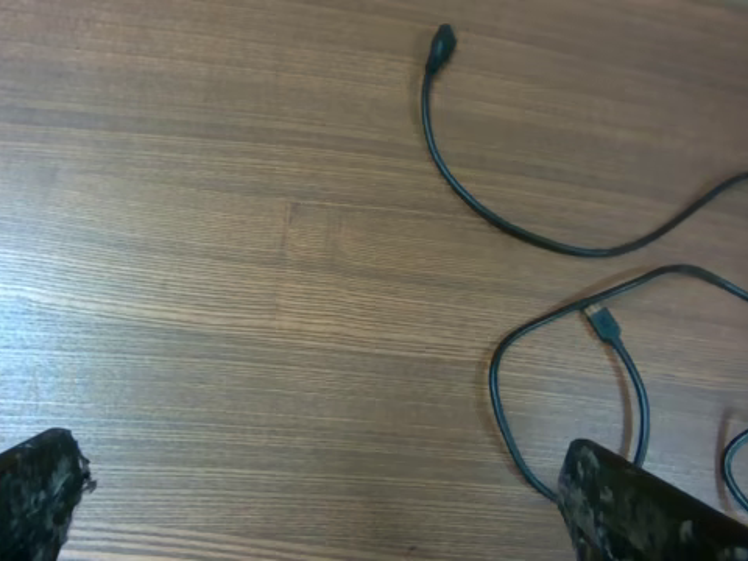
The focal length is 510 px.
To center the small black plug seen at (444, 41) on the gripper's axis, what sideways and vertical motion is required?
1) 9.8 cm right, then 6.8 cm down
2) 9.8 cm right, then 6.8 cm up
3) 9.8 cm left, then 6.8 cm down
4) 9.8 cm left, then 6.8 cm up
2
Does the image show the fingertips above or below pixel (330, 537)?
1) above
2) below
1
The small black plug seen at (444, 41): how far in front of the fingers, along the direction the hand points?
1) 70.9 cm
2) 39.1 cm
2
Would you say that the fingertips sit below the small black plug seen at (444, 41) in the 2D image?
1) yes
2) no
1
